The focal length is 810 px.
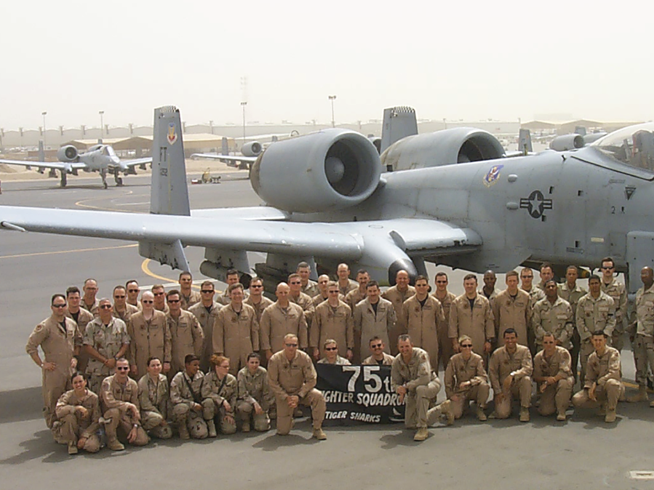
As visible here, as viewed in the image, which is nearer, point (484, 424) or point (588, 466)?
point (588, 466)

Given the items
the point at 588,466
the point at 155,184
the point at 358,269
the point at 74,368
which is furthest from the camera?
the point at 155,184

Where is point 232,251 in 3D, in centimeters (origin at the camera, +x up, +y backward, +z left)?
(-9, -1187, 136)

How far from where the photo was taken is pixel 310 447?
24.6ft

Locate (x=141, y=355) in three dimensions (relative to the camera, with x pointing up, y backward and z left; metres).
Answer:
(-1.12, -8.27, 1.86)

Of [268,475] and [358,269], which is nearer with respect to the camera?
[268,475]

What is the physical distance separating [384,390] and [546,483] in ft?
7.18

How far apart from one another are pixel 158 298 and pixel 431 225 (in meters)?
5.48

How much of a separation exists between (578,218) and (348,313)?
385 cm

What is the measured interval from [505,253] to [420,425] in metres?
4.96

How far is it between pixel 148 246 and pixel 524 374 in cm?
619

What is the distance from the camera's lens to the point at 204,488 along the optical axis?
6508mm

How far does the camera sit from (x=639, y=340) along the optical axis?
8.62 m

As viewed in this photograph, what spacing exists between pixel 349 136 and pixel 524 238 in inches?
146

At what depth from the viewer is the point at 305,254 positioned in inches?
455

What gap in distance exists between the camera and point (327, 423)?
820 cm

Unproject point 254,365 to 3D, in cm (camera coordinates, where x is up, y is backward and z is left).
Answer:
(-119, -805, 71)

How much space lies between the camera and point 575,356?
8946 mm

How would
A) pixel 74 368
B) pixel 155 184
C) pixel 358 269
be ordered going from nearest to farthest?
pixel 74 368
pixel 358 269
pixel 155 184

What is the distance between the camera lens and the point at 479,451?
7.17 m

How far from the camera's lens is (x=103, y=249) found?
24407mm

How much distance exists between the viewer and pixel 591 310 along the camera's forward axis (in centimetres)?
853

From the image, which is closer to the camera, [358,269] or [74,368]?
[74,368]
